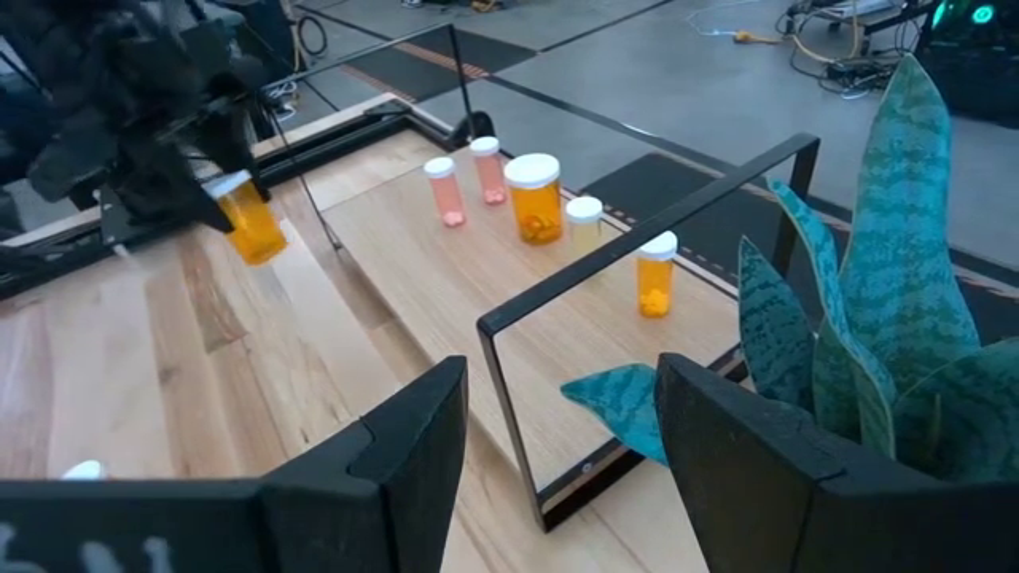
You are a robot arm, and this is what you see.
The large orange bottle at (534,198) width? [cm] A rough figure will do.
4 cm
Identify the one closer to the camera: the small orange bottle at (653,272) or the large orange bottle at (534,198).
The small orange bottle
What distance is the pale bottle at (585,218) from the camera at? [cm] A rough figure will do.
38 cm
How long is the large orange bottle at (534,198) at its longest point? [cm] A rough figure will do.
8 cm
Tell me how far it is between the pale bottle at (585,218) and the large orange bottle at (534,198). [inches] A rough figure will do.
2 in
